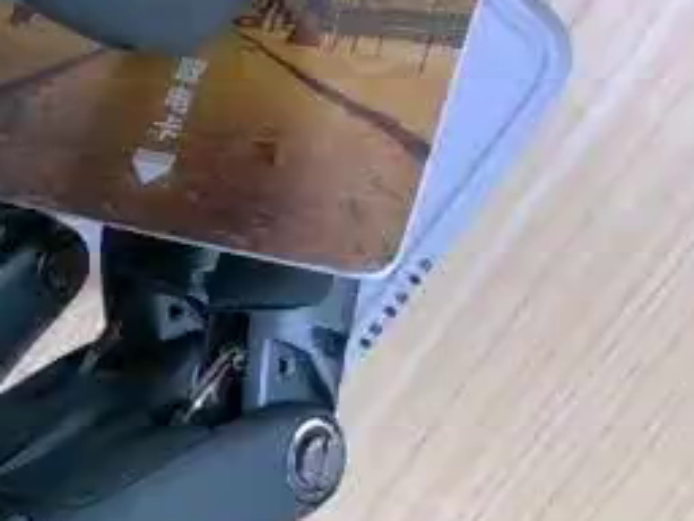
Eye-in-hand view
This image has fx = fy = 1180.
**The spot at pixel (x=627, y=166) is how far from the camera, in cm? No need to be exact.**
The camera is 27 cm from the spot at pixel (x=627, y=166).

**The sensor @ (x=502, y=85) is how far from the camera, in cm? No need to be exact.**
The camera is 22 cm from the sensor @ (x=502, y=85).

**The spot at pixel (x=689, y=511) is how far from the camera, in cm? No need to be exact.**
The camera is 29 cm from the spot at pixel (x=689, y=511).

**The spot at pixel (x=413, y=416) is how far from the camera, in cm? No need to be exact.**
The camera is 26 cm from the spot at pixel (x=413, y=416).

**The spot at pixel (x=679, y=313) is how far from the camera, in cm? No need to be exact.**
The camera is 28 cm from the spot at pixel (x=679, y=313).

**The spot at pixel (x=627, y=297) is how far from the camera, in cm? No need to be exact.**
The camera is 27 cm from the spot at pixel (x=627, y=297).

